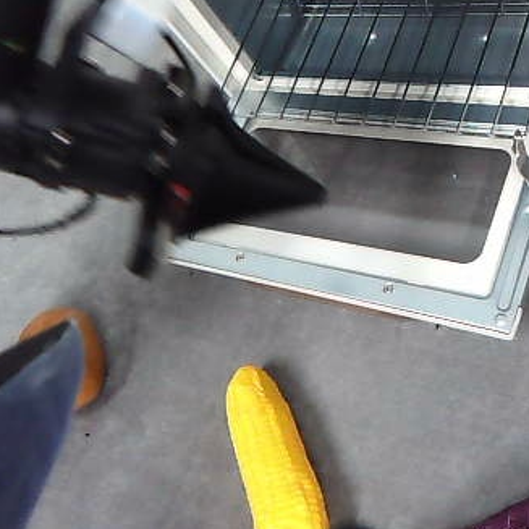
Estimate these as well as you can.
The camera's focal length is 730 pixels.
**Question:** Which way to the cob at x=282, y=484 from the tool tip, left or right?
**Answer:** I'm going with left.

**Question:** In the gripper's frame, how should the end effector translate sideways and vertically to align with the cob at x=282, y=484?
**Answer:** It's 1.4in to the left and 9.6in down in the gripper's frame.

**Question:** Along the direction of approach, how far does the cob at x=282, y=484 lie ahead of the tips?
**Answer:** 9.0in.

